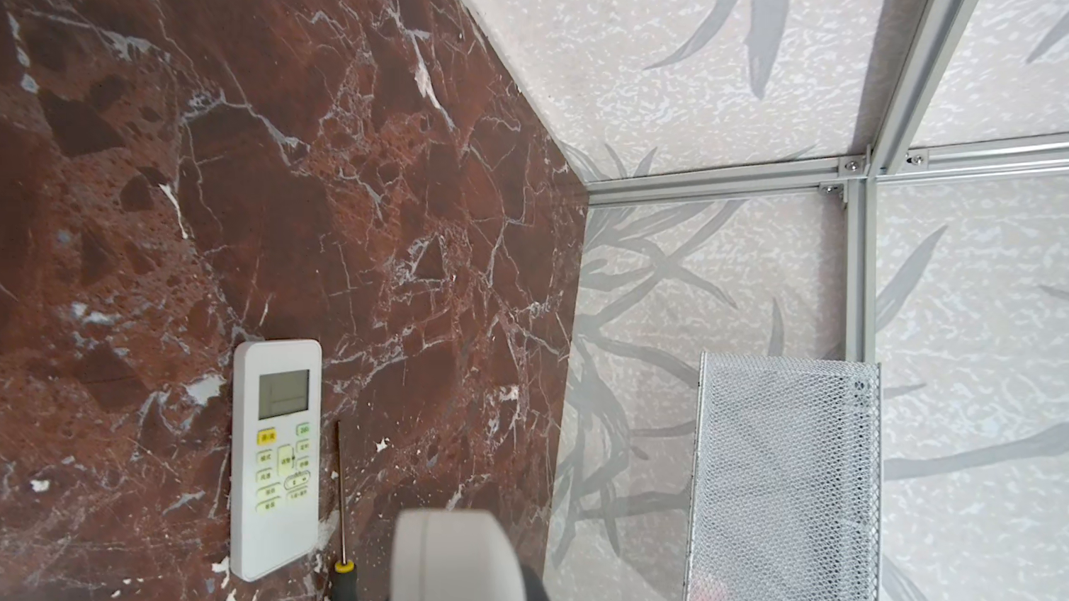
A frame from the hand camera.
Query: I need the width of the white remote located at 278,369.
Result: 5.4 cm
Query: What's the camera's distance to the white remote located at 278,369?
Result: 28.6 cm
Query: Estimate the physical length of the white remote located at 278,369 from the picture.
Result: 13.1 cm
